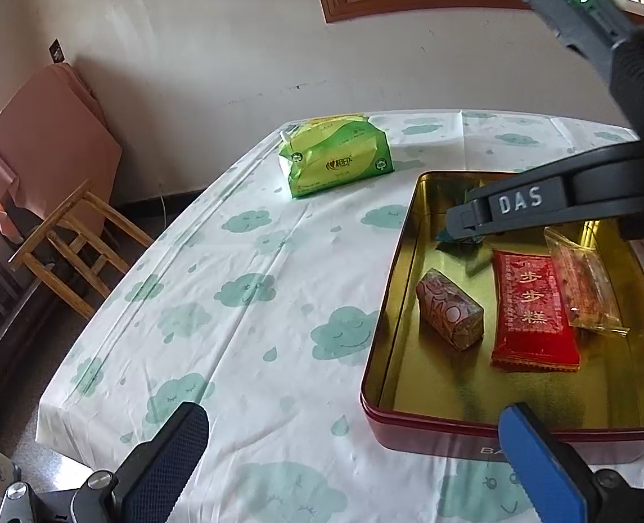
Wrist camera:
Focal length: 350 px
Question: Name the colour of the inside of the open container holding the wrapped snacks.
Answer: Gold

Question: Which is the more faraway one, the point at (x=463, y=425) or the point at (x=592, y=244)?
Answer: The point at (x=592, y=244)

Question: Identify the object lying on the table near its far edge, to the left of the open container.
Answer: A green packet, likely tissues or wipes

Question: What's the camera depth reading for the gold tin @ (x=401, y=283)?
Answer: 235mm

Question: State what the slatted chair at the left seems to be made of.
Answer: Wood

